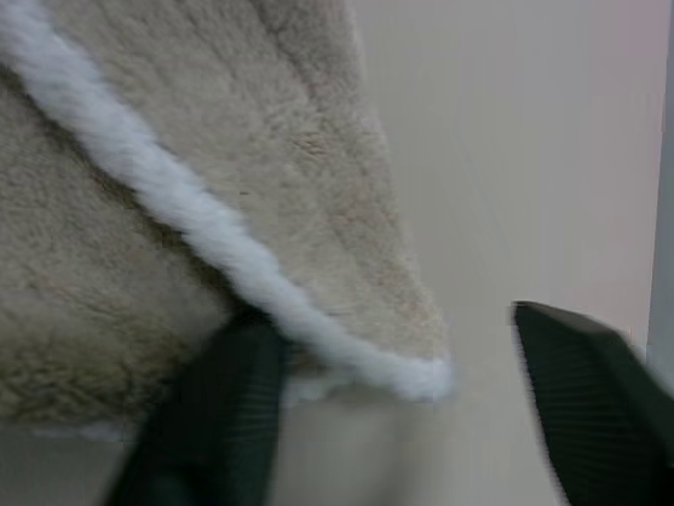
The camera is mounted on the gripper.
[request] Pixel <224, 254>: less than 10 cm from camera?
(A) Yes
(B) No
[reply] (A) Yes
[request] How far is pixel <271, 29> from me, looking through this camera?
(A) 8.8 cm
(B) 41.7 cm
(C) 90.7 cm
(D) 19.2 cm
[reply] (A) 8.8 cm
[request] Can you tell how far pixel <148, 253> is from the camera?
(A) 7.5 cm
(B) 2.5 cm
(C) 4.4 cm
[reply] (A) 7.5 cm
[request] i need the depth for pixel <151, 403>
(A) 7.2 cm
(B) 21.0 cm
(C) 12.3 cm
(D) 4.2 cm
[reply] (A) 7.2 cm
